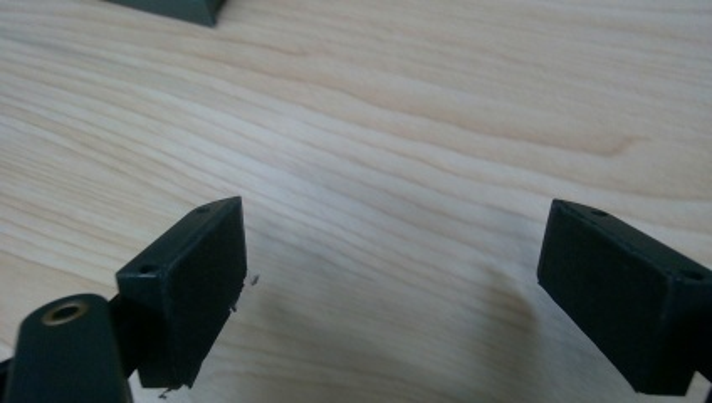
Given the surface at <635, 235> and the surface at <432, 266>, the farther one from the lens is the surface at <432, 266>.
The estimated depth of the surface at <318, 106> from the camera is 14.7 centimetres.
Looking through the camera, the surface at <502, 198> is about 12.4 centimetres away.
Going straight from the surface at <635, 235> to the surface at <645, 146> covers 8.4 centimetres.
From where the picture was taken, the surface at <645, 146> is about 13.3 centimetres away.
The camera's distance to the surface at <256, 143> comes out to 13.9 centimetres.
